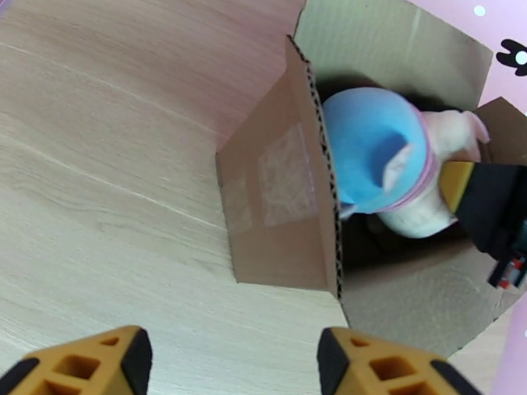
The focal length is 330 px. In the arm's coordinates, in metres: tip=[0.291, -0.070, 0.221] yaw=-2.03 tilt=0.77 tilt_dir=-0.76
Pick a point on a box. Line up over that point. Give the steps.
Box: pixel (422, 294)
Going straight down, the gripper lands at: (167, 286)
Offset right in the picture ≈ 0.144 m
Offset up in the picture ≈ -0.005 m
Picture right, in the arm's axes = (cos(yaw), sin(yaw)) = (cos(-2.03), sin(-2.03)) = (-0.443, -0.896)
Picture up, in the arm's axes = (-sin(yaw), cos(yaw)) = (0.896, -0.443)
Move = offset right * picture right + offset up * picture up = 0.144 * (-0.443, -0.896) + (-0.005) * (0.896, -0.443) = (-0.068, -0.127) m
Goal = tip + move = (0.291, -0.070) + (-0.068, -0.127) = (0.223, -0.197) m
Length of the move = sqrt((-0.068)^2 + (-0.127)^2) = 0.144 m
Lined up to begin with (within 0.02 m)? 0.144 >= 0.02, so no
